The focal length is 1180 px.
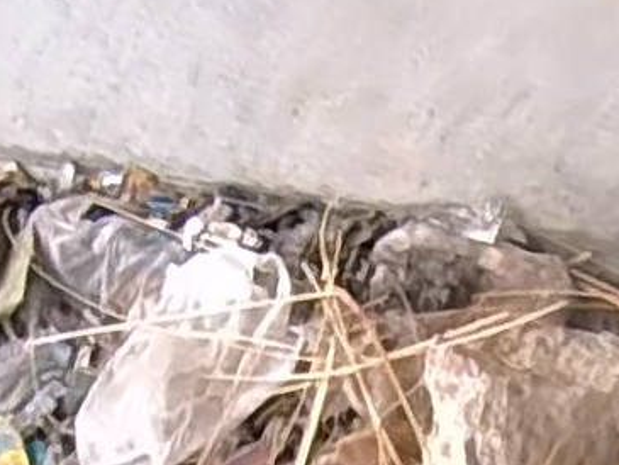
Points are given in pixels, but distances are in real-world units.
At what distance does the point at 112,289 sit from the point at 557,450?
48.9cm

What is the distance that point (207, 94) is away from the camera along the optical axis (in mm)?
1147

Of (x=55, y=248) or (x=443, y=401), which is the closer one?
(x=443, y=401)

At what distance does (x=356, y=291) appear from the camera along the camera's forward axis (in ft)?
3.512

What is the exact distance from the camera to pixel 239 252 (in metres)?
1.139

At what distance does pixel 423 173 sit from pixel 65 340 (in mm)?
383

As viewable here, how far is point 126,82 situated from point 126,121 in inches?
1.94

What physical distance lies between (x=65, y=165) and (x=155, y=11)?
9.24 inches

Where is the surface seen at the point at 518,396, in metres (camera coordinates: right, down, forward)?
(0.160, 0.126, 0.906)

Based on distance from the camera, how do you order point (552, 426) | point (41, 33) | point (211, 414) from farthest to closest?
point (41, 33), point (211, 414), point (552, 426)

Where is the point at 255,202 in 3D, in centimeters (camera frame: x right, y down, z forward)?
(-5.5, -3.0, 120.2)

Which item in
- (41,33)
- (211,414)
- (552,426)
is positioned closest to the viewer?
(552,426)

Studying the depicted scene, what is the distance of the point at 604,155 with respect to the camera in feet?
3.410

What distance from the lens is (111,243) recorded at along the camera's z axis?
119.4 cm

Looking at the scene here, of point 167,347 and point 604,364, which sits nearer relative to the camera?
point 604,364

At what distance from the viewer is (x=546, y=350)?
982 millimetres

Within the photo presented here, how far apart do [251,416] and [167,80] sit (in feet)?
1.127

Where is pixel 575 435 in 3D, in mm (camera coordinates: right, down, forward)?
(209, 159, 921)

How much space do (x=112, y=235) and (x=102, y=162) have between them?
0.323ft

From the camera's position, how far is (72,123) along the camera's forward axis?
1238mm

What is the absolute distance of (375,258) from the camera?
1096mm

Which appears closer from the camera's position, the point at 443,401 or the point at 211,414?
the point at 443,401

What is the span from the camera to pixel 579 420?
3.035ft
